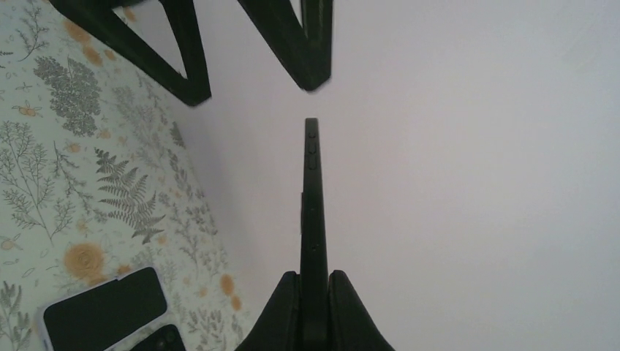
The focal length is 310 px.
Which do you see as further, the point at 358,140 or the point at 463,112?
the point at 358,140

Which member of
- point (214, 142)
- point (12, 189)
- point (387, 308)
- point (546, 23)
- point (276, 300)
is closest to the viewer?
point (276, 300)

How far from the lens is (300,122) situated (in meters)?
0.558

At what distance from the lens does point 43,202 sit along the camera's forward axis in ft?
1.192

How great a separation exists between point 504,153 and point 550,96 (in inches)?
3.76

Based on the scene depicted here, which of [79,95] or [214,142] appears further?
[214,142]

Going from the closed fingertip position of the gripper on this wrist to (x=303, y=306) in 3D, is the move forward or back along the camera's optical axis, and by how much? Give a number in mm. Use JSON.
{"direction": "back", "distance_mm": 19}

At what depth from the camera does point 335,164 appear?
545 millimetres

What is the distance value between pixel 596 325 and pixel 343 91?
512 millimetres

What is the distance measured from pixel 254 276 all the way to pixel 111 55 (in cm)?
47.6

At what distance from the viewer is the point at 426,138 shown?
495 mm

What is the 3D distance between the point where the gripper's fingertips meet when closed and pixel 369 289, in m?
0.491

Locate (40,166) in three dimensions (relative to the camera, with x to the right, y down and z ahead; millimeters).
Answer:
(-326, -14, 374)

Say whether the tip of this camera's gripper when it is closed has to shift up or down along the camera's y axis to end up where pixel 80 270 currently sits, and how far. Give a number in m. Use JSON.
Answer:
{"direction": "down", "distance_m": 0.077}

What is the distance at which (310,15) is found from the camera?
0.390ft

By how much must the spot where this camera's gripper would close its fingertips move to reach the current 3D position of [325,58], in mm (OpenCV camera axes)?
(4, -82, 30)

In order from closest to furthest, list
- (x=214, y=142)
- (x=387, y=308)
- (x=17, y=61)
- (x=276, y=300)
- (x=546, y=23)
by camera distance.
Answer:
(x=276, y=300)
(x=17, y=61)
(x=546, y=23)
(x=387, y=308)
(x=214, y=142)

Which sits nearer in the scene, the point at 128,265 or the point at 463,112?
the point at 128,265

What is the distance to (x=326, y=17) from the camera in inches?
4.76

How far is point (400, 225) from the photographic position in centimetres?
52.2

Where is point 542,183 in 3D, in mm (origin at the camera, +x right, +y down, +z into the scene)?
(337, 8, 454)

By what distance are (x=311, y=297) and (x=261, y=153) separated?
52.4 centimetres

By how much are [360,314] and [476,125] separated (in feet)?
1.585

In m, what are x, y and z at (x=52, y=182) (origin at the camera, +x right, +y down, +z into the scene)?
(-0.317, 0.005, 0.380)

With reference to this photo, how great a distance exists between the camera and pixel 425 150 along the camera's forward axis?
1.635ft

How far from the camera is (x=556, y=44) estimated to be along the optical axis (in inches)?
16.88

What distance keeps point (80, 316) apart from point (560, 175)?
2.103 feet
